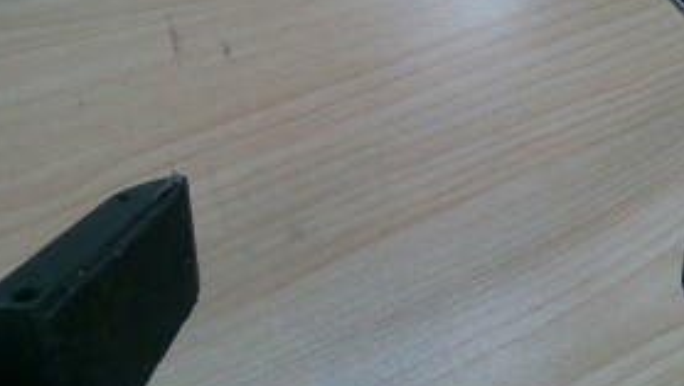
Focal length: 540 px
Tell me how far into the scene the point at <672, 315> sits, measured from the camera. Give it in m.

0.15 m

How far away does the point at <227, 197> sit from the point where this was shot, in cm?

19 cm

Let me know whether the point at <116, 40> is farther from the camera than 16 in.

No

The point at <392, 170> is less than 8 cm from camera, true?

No

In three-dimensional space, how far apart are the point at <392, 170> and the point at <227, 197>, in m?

0.06 m

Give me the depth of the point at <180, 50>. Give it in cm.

24 cm

